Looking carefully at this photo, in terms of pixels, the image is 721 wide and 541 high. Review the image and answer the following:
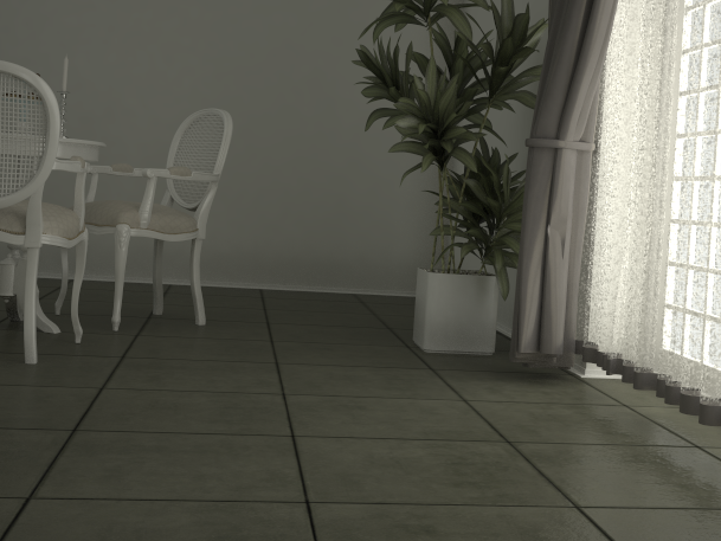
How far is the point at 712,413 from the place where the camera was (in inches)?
116

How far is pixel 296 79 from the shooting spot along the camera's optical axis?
6999 mm

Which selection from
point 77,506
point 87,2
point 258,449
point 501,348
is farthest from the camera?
point 87,2

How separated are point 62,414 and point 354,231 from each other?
4198 mm

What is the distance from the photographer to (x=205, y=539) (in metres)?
2.08

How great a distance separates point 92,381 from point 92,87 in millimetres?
3737

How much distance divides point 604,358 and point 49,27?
4568 mm

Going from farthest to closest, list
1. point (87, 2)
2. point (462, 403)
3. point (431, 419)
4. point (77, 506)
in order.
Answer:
point (87, 2) → point (462, 403) → point (431, 419) → point (77, 506)

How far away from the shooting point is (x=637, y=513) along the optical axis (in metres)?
2.40

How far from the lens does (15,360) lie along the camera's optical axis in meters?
3.88

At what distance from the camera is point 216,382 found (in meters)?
3.67

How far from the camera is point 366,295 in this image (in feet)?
23.2

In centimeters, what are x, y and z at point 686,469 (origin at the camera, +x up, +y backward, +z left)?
(-54, -283, -88)

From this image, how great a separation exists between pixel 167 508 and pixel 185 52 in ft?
16.7

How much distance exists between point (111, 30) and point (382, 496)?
5159 mm

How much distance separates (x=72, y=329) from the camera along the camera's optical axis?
186 inches

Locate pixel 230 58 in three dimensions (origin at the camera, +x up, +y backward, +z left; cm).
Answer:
(141, -694, 87)

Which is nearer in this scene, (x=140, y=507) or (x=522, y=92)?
(x=140, y=507)

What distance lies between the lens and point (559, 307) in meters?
4.01

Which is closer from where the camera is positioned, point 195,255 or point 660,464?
point 660,464

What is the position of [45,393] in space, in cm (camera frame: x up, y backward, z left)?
(-38, -334, 97)

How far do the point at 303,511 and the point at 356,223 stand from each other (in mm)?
4914
